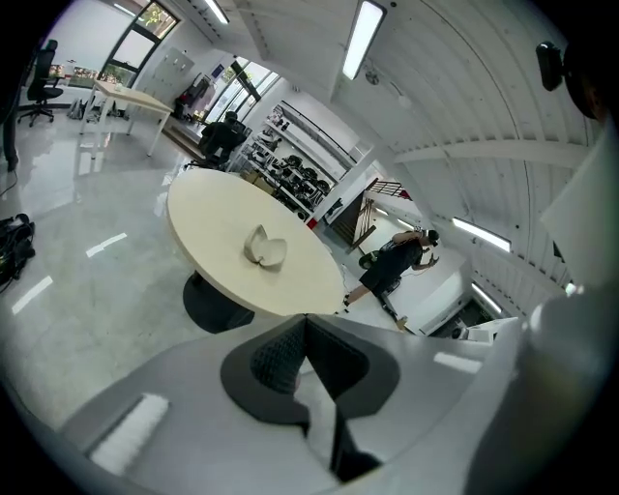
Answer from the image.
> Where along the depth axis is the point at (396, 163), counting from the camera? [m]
2.901
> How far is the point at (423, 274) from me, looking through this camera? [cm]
398.5
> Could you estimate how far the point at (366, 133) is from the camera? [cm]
267.5
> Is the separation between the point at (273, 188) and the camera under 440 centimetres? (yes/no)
yes
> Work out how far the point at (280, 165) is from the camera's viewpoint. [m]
2.680
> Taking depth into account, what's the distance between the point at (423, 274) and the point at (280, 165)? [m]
5.257
